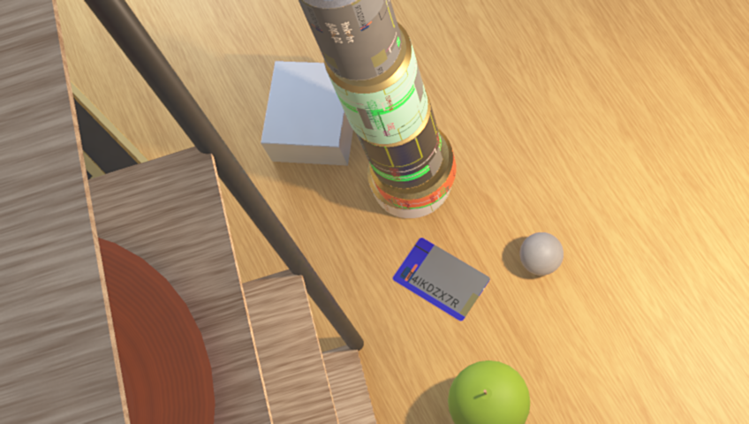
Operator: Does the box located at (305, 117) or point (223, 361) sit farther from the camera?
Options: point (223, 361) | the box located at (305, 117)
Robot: the box located at (305, 117)
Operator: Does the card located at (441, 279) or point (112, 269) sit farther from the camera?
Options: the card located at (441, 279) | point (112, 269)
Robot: the card located at (441, 279)
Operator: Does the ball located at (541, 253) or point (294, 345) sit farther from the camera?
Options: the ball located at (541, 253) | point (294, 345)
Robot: the ball located at (541, 253)
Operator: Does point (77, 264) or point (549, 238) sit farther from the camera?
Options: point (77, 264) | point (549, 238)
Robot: point (549, 238)
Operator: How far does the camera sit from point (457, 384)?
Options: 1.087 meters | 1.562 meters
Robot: 1.087 meters
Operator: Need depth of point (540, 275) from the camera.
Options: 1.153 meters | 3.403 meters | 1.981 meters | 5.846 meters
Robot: 1.153 meters
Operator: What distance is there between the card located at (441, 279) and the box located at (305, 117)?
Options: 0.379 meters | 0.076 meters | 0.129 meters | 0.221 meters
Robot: 0.221 meters
